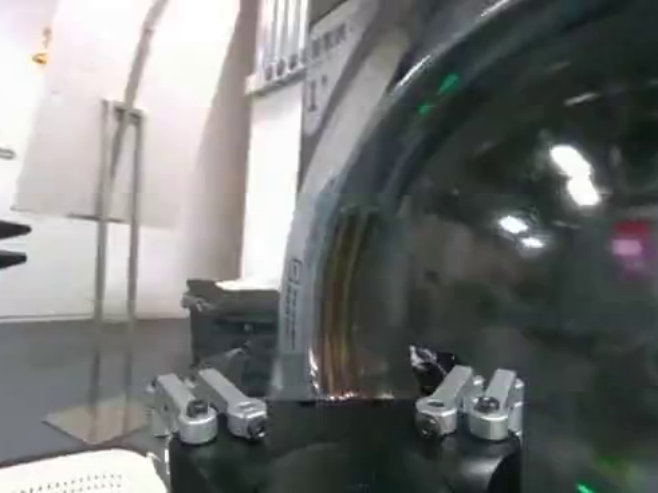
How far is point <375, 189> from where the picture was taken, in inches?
Around 16.1 in.

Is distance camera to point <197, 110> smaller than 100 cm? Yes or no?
no

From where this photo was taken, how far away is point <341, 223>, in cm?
41.3 cm.

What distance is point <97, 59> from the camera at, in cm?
Close to 135.2 cm.

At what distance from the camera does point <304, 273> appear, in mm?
Point <304, 273> sits about 428 mm away.

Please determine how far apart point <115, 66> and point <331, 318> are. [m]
That's roughly 1.354 m.

